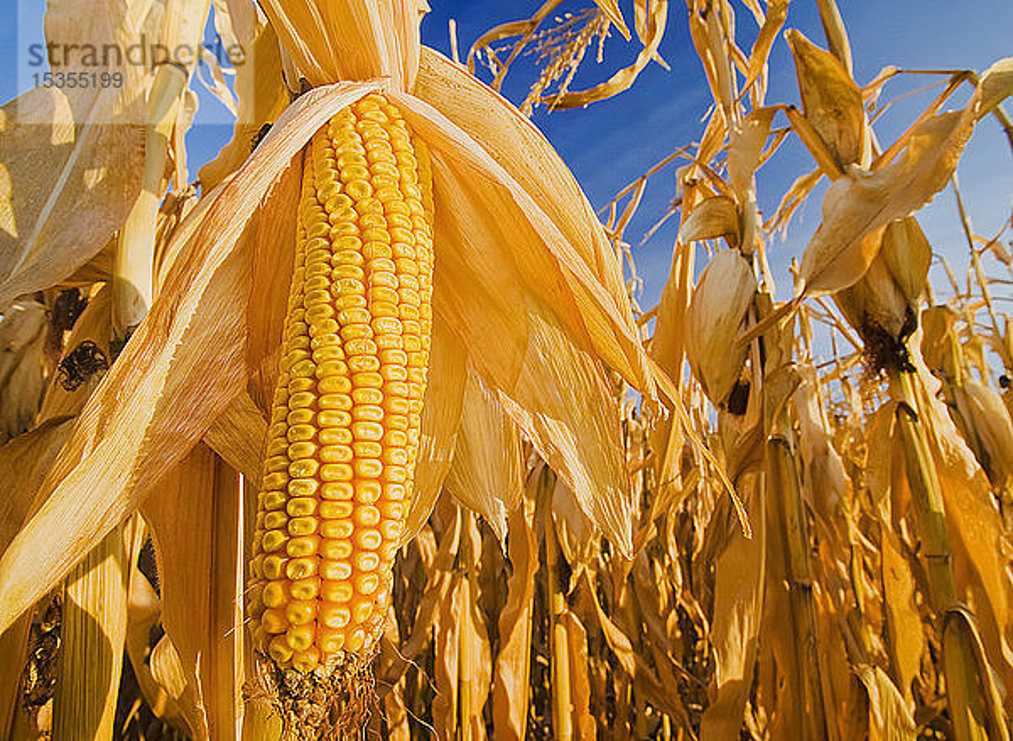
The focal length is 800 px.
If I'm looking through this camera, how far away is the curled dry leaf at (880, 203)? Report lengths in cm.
49.3
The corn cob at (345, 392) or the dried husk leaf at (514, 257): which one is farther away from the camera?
dried husk leaf
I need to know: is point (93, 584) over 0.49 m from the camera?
no
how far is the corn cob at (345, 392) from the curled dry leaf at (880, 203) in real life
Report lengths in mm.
386
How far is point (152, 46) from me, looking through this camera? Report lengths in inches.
15.1
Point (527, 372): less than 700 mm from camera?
yes
